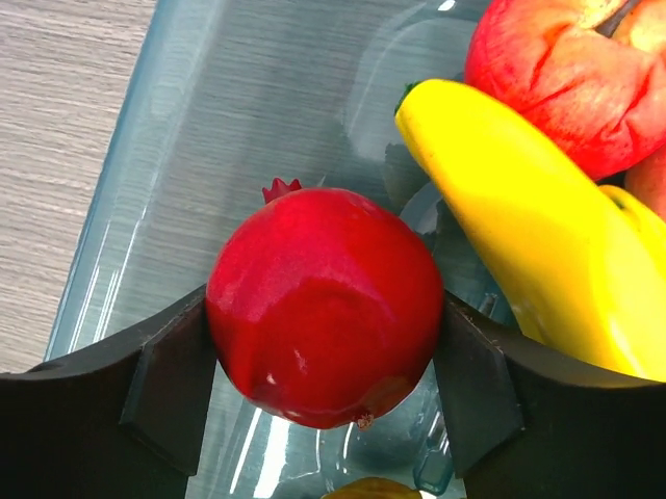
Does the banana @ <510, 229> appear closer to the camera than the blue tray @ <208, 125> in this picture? yep
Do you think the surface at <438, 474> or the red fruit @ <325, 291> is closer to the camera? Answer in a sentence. Depth-wise, of the surface at <438, 474> and the red fruit @ <325, 291>, the nearer is the red fruit @ <325, 291>.
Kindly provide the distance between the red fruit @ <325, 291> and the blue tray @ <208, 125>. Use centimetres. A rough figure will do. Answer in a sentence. A string stretched from the red fruit @ <325, 291> to the blue tray @ <208, 125> would measure 11 cm.
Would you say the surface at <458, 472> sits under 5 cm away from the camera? nope
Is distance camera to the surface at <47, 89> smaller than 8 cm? nope
